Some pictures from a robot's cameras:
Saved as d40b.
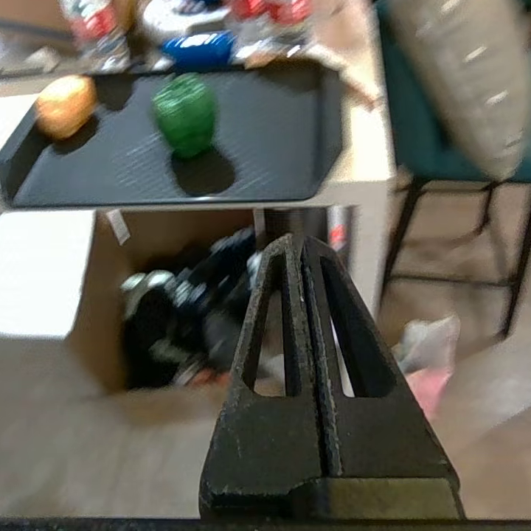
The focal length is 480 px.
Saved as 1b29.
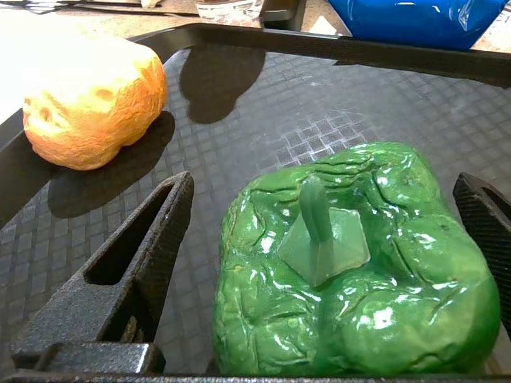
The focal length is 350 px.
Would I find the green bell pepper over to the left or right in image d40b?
left

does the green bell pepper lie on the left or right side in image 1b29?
right

